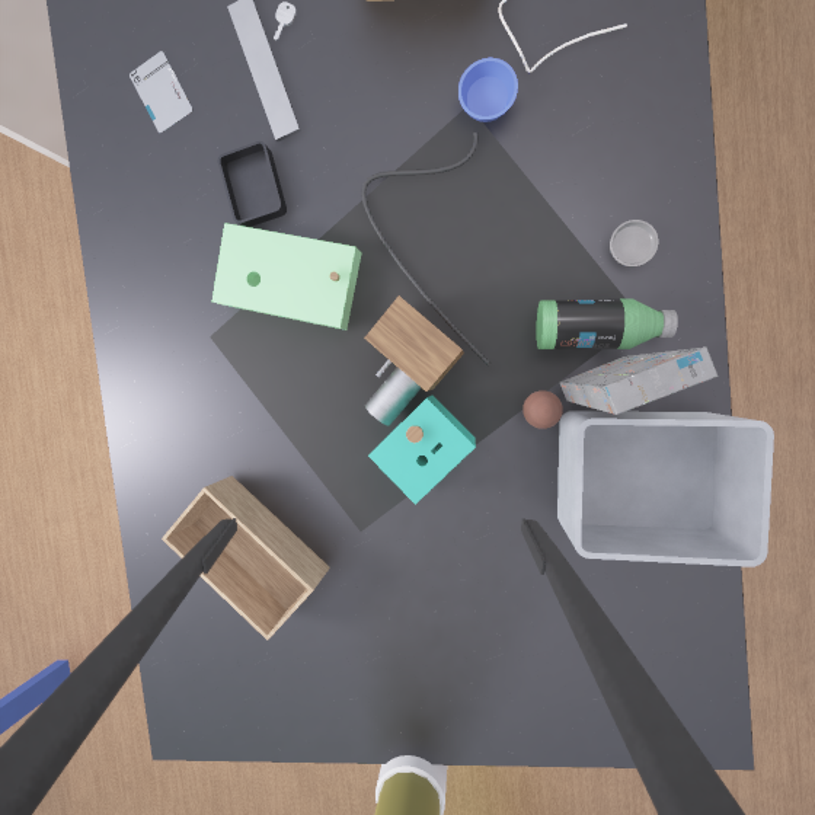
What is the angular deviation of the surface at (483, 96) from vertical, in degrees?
around 90°
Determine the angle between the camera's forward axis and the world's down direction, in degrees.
around 9°
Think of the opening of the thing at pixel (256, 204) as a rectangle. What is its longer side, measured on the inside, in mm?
around 80 millimetres
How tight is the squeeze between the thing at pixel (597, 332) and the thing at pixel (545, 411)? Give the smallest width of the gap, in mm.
around 47 millimetres
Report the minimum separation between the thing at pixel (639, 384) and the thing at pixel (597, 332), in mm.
around 8 millimetres
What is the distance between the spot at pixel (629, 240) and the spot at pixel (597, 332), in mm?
around 126 millimetres
